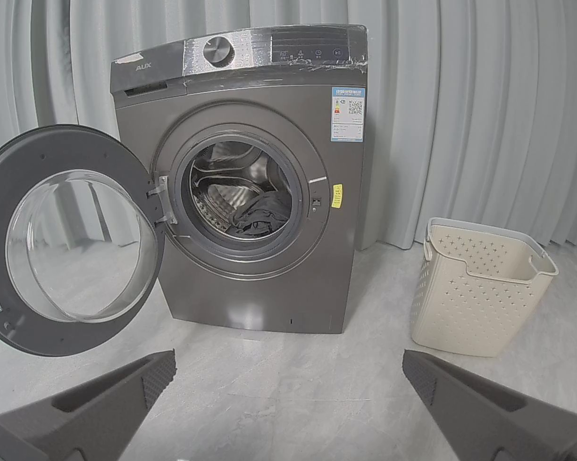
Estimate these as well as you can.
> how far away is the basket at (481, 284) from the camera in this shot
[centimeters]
53.1 cm.
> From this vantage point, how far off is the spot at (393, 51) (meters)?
0.835 m.
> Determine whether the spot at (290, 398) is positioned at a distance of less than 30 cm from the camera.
No.
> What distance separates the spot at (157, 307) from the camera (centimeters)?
87.8 cm.
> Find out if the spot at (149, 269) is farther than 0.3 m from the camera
Yes.
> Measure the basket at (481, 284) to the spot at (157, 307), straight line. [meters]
1.092 m.
